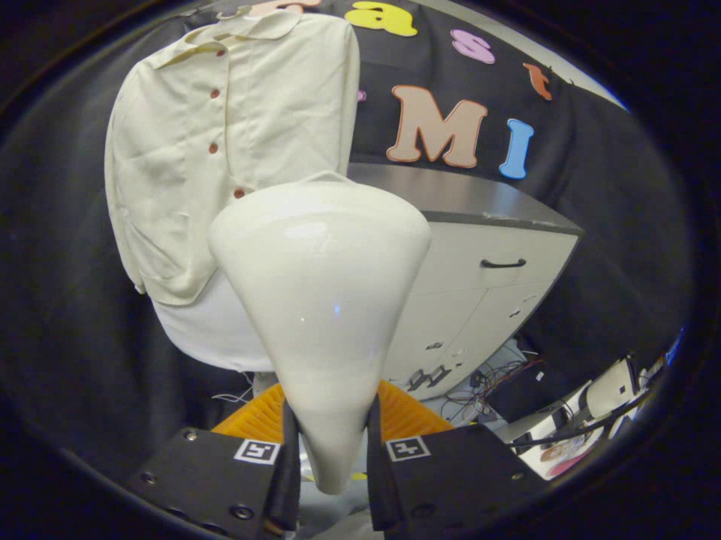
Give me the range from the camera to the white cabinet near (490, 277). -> 38 cm
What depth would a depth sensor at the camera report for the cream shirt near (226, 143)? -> 23 cm
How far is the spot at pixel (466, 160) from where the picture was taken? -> 68 cm
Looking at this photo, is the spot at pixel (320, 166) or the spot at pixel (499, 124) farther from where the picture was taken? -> The spot at pixel (499, 124)
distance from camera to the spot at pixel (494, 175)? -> 73 cm
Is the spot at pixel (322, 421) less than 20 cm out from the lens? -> Yes
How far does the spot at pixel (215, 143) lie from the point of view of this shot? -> 22 cm
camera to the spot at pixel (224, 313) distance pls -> 36 cm
